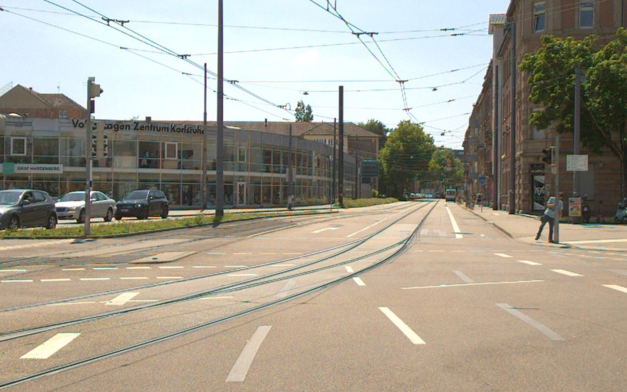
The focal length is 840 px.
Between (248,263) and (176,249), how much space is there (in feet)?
12.6

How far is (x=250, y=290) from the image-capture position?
13.2 meters

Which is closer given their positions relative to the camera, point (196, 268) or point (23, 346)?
point (23, 346)

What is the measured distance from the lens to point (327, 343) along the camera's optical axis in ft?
27.3

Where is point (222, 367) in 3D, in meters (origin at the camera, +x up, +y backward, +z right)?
(-1.40, -7.15, -0.79)

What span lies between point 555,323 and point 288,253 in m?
12.2

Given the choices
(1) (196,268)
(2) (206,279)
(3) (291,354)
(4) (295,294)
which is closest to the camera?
(3) (291,354)

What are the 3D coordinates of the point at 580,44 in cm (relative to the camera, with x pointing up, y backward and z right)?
(819, -4814, 1516)

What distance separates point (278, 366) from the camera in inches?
282

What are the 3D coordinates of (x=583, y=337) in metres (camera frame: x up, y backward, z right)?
(-1.40, -8.85, 2.81)

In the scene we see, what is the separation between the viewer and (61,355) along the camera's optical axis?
25.3ft

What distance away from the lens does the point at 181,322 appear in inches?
382

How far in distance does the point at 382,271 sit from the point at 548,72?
120ft

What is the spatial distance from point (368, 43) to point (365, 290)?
1382 centimetres

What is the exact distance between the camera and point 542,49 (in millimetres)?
48001

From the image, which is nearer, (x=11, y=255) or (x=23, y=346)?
(x=23, y=346)

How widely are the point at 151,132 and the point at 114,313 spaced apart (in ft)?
206

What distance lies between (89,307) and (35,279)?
3.94m

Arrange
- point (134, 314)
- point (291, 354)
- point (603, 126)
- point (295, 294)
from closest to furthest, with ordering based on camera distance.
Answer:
point (291, 354) → point (134, 314) → point (295, 294) → point (603, 126)

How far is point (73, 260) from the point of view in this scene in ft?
60.2

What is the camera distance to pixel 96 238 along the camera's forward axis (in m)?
25.3

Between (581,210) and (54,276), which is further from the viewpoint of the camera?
(581,210)

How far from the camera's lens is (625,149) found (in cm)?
5645
